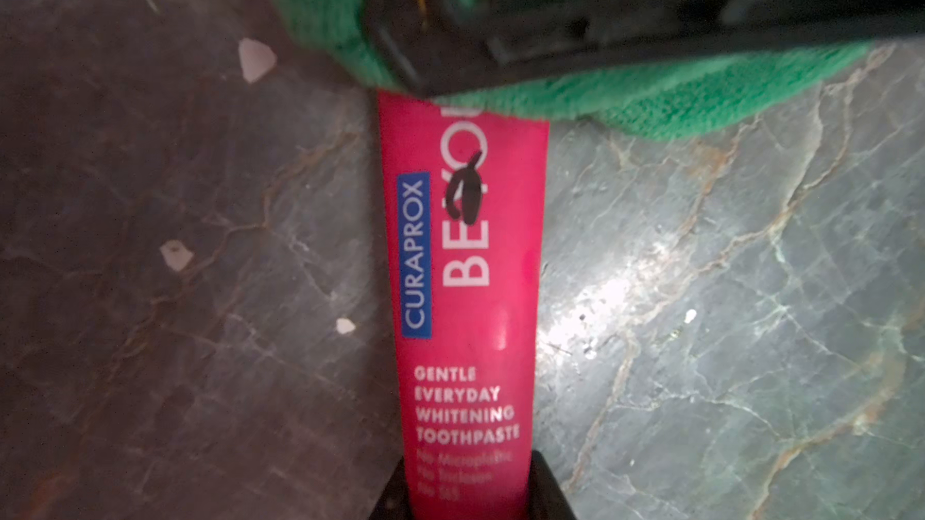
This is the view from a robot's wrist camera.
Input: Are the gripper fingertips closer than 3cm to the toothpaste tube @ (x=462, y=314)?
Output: No.
